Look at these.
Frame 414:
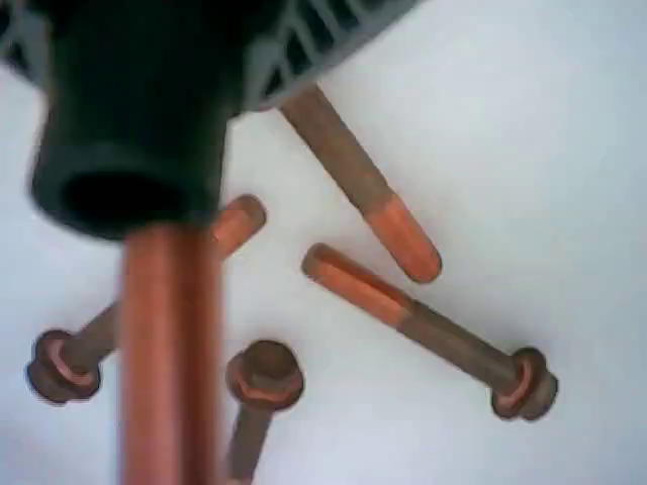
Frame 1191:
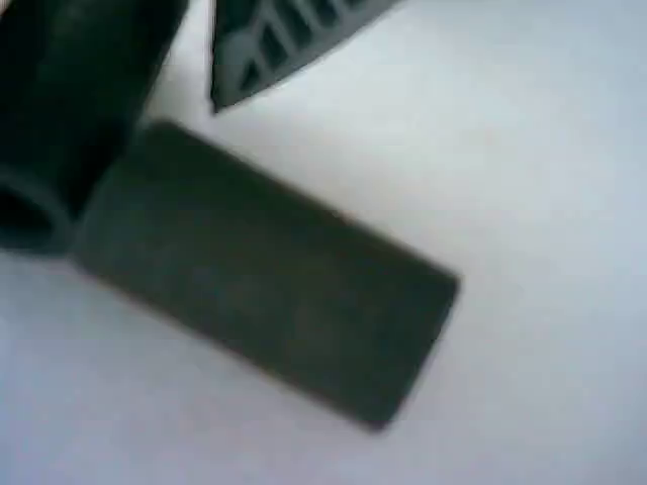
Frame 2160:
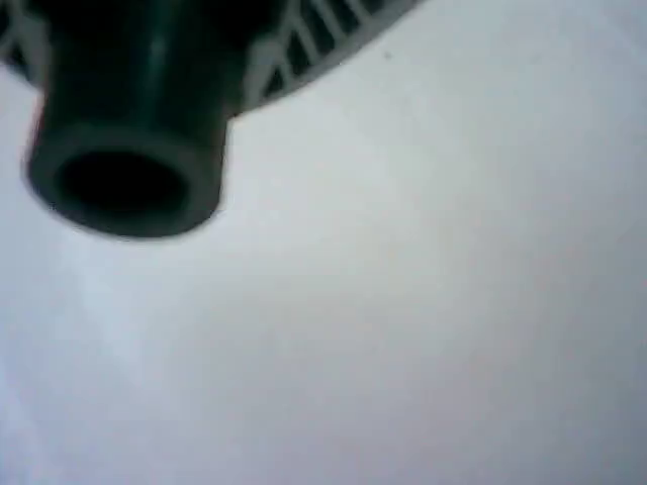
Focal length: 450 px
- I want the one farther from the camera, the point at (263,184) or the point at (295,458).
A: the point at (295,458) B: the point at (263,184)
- A
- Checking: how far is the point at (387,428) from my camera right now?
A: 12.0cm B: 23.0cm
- B
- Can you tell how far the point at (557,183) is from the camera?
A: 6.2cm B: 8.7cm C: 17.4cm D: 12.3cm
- C
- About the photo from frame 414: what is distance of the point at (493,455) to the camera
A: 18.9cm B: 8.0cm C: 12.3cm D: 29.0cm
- A
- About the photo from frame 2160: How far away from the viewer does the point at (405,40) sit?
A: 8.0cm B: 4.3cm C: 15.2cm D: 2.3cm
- C
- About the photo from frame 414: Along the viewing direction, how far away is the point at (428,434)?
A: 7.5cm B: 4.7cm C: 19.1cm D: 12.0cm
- C
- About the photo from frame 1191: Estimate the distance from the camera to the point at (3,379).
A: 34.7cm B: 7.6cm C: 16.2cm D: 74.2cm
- C
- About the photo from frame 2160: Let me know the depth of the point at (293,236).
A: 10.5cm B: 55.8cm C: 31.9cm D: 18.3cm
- D
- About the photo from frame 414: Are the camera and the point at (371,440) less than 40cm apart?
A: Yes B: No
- A
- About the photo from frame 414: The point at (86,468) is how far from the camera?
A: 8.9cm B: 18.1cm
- B
